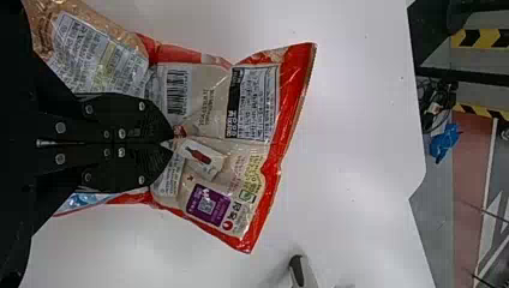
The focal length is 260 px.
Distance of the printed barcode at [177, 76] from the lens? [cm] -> About 22.0 cm.
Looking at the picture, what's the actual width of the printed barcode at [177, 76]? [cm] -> About 1.8 cm.
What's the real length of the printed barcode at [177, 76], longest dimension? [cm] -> About 3.7 cm.
